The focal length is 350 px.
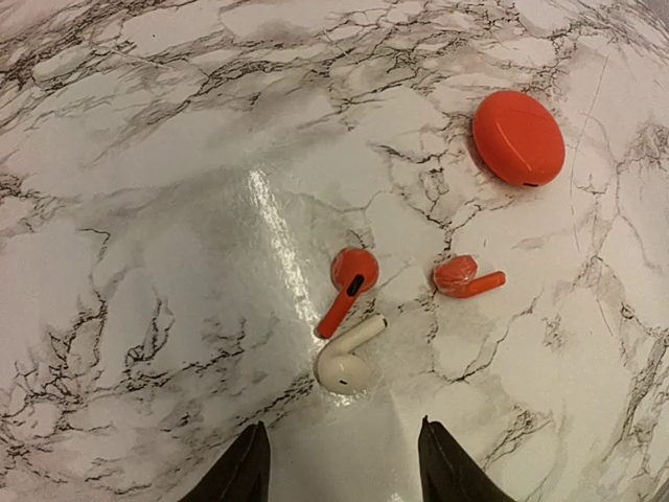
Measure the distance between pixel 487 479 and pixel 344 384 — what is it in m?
0.07

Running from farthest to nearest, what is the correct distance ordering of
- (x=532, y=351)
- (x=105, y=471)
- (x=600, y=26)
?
(x=600, y=26) > (x=532, y=351) > (x=105, y=471)

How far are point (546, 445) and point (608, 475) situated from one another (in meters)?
0.06

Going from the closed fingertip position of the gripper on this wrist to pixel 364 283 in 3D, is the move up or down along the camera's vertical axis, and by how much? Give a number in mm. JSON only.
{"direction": "up", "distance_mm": 45}

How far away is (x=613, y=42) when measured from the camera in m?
0.22

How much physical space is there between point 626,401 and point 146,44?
1.030 ft

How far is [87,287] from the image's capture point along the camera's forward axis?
0.365 ft

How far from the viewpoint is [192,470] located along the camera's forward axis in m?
0.10

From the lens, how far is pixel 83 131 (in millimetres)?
125

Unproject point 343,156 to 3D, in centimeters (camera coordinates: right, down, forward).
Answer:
(0.1, -4.1, 14.0)

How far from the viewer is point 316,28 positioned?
0.16m

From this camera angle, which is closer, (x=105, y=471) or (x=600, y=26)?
(x=105, y=471)

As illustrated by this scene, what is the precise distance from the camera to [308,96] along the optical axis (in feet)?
0.47

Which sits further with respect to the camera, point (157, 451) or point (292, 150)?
point (292, 150)

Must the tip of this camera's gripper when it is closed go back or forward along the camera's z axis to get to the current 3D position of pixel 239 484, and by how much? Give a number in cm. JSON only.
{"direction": "back", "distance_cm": 2.7}

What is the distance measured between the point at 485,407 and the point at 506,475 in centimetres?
3.5

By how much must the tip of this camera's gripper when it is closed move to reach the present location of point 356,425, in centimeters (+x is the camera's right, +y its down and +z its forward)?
(0.5, 0.6, 2.3)

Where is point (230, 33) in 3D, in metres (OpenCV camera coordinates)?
(-0.056, -0.113, 0.148)

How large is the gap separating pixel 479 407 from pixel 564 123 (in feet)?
0.54

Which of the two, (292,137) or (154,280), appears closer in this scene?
(154,280)

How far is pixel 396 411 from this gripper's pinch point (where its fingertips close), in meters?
0.03

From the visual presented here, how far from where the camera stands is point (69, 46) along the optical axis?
134 mm

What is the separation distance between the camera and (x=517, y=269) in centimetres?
14.0

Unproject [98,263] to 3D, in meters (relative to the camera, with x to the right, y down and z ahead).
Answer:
(-0.093, 0.002, 0.114)

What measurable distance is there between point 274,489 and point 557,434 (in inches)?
4.85

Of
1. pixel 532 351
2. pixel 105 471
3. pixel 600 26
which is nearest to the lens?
pixel 105 471

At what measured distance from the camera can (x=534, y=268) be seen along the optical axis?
0.466 feet
